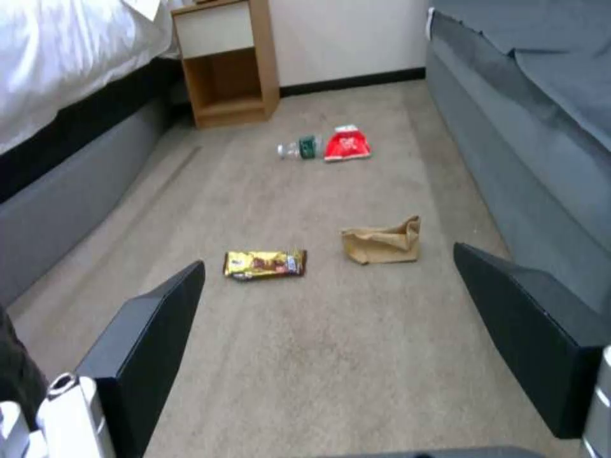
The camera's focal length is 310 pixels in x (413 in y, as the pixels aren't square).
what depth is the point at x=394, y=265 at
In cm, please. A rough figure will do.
Maybe 72 cm.
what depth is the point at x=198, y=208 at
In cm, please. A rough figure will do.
Maybe 105 cm.
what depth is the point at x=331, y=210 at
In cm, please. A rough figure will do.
Maybe 92 cm.
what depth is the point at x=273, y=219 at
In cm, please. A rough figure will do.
Maybe 94 cm.
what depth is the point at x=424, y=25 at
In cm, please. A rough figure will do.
Maybe 161 cm.
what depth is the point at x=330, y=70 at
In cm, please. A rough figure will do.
Maybe 176 cm.
